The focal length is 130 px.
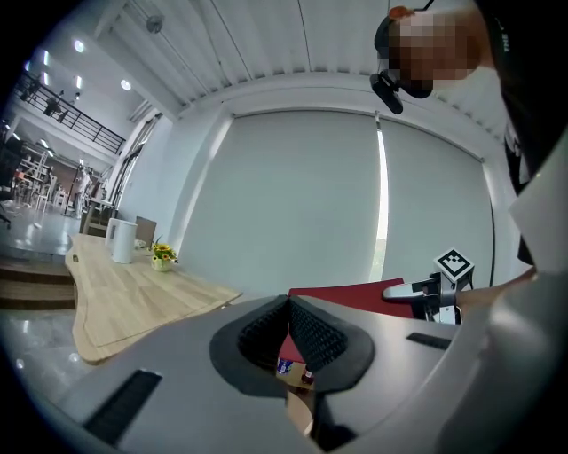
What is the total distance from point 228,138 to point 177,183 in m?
0.76

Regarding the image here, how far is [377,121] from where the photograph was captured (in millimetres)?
996

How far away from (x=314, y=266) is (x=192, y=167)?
1.44 meters

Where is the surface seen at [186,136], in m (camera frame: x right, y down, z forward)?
(-1.226, -1.136, 1.241)

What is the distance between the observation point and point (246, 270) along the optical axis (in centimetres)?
102.4

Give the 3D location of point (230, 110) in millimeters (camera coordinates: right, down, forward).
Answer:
(-710, -1510, 1307)

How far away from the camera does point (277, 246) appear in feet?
3.31

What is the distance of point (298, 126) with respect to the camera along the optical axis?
1.16 metres

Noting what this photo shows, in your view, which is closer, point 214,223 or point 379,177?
point 379,177

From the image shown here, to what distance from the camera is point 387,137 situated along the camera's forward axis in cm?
95.0

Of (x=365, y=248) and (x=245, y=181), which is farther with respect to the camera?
(x=245, y=181)

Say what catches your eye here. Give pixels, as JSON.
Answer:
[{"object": "red book", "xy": [355, 298]}]

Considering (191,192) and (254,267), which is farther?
(191,192)

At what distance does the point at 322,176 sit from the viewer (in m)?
1.03

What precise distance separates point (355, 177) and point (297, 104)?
41.07 inches

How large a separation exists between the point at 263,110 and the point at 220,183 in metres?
1.02

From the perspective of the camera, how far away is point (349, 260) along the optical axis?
894 mm

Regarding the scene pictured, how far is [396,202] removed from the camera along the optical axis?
860 mm
